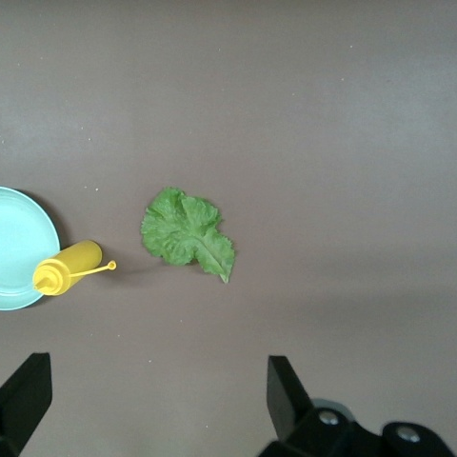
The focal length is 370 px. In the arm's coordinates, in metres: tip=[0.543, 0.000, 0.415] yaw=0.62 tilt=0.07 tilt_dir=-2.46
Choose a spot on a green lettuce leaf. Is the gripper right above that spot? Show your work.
Green lettuce leaf: at (179, 232)
Where the gripper would land: (195, 237)
Offset right in the image ≈ -0.023 m
Offset up in the image ≈ 0.008 m
Image right, in the arm's axes = (cos(yaw), sin(yaw)) = (cos(0.62), sin(0.62)) = (0.814, 0.581)
Image up, in the arm's axes = (-sin(yaw), cos(yaw)) = (-0.581, 0.814)
Move = offset right × image right + offset up × image up = -0.023 × (0.814, 0.581) + 0.008 × (-0.581, 0.814) = (-0.023, -0.007) m
Goal = tip + move = (0.543, 0.000) + (-0.023, -0.007) = (0.520, -0.007) m
Distance to move = √((-0.023)² + (-0.007)²) = 0.024 m
Lined up (within 0.02 m)? 0.024 ≥ 0.02, so no
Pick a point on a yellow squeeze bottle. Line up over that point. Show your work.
Yellow squeeze bottle: at (63, 270)
Where the gripper would land: (195, 237)
Offset right in the image ≈ -0.156 m
Offset up in the image ≈ -0.022 m
Image right, in the arm's axes = (cos(yaw), sin(yaw)) = (cos(0.62), sin(0.62)) = (0.814, 0.581)
Image up, in the arm's axes = (-sin(yaw), cos(yaw)) = (-0.581, 0.814)
Move = offset right × image right + offset up × image up = -0.156 × (0.814, 0.581) + (-0.022) × (-0.581, 0.814) = (-0.114, -0.109) m
Goal = tip + move = (0.543, 0.000) + (-0.114, -0.109) = (0.429, -0.109) m
Distance to move = √((-0.114)² + (-0.109)²) = 0.158 m
Lined up before the move (within 0.02 m)? 0.158 ≥ 0.02, so no
